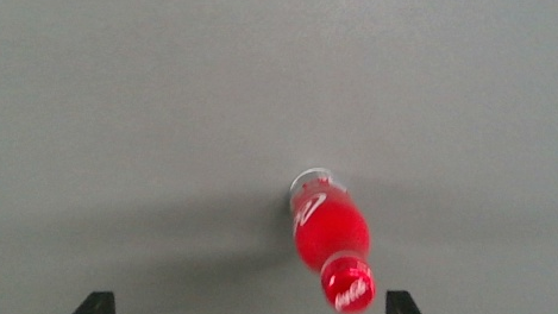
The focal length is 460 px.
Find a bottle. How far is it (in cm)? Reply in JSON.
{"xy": [331, 231], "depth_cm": 28.0}
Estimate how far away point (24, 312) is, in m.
0.419
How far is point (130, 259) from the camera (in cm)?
41.6
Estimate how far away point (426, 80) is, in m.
0.402
